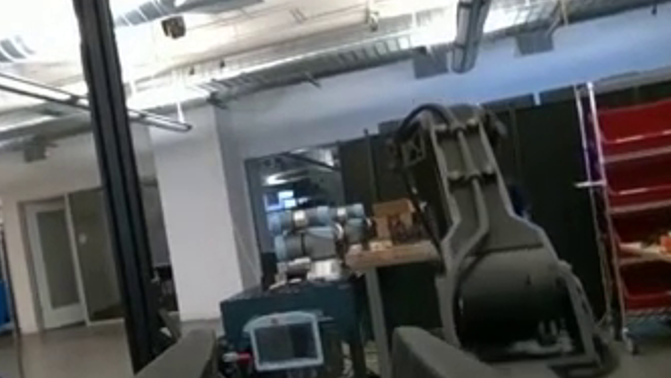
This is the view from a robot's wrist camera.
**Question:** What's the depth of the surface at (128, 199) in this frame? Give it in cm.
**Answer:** Looks like 75.3 centimetres.

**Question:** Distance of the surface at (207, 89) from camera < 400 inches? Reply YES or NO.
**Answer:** YES

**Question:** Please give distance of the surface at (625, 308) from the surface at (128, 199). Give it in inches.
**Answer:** Roughly 152.1 inches in a straight line.

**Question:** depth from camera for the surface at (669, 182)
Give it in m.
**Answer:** It's roughly 4.152 metres from the lens.

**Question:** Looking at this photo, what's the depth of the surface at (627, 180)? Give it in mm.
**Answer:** Its depth is about 4206 millimetres.

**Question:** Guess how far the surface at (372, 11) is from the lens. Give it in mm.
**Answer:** 5065 millimetres from the camera.

